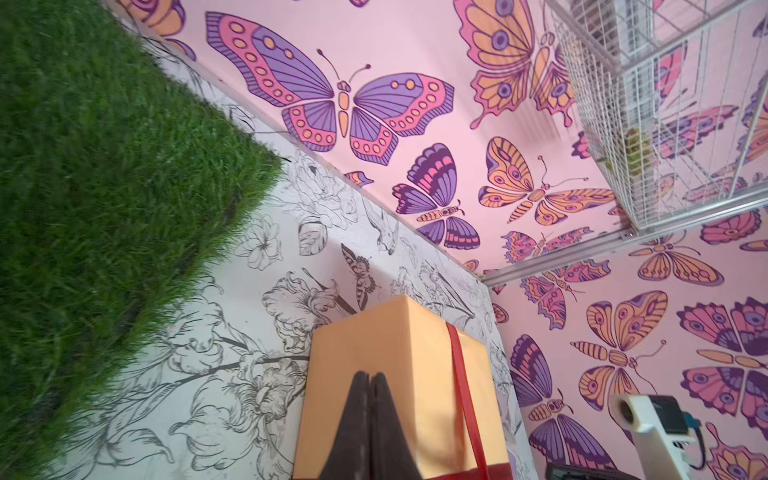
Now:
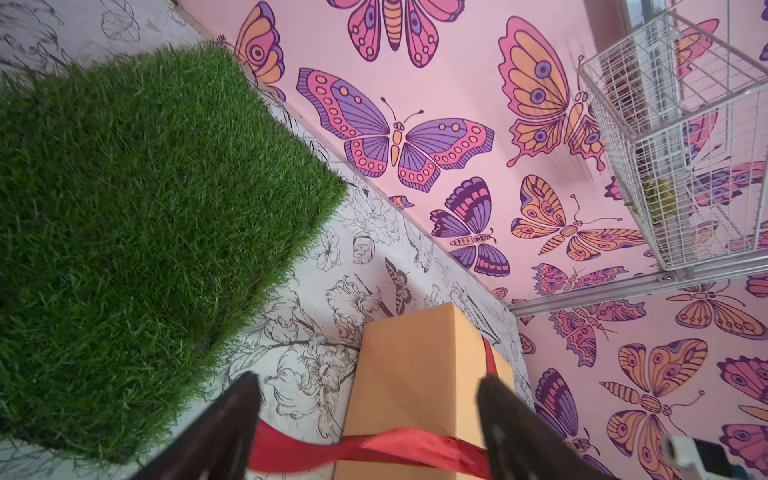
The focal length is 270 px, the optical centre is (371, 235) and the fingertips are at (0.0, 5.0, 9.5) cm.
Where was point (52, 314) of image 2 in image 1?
out of view
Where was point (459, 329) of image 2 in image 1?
[416, 323]
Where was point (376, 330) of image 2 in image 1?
[324, 337]
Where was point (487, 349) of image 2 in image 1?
[452, 336]
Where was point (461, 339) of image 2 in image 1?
[417, 335]
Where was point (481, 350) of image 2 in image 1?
[445, 339]
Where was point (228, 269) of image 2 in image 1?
[86, 291]
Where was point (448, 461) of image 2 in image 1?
out of view
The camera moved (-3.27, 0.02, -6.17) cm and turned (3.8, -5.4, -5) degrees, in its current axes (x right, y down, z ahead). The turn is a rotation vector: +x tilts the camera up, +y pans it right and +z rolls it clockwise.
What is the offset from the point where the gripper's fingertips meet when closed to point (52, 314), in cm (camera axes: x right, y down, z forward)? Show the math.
Match in image 1: out of view, so can't triangulate
Estimated depth ~ 15.4 cm
Right of the camera ~ -18.3 cm
Down from the camera ~ 4.3 cm
Offset = (right, down, depth) - fingertips = (-18.3, 4.3, 15.4) - (0.0, 5.0, 9.5) = (-18.3, -0.7, 5.9) cm
Between the fingers? no
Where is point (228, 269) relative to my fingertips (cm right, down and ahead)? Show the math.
Match in image 1: (86, 291)
Lens distortion: small
Corrected for the turn = (86, 291) rotated by (-3.8, 5.4, 5) degrees = (128, 282)
Shift in x = 128 - 228 = -100 px
Pixels from centre = 128 - 371 = -243 px
Depth = (focal length * move right - pixels from centre * move ahead) / shift = (270 * (-3.27) - (-243) * (-6.17)) / (-100) = (-882.9 - 1499.31) / (-100) = -2382.21 / (-100) = 23.8 cm
Right of the camera ~ -12.6 cm
Down from the camera ~ 2.8 cm
Offset = (right, down, depth) - fingertips = (-12.6, 2.8, 23.8) - (0.0, 5.0, 9.5) = (-12.6, -2.2, 14.3) cm
Between the fingers? no
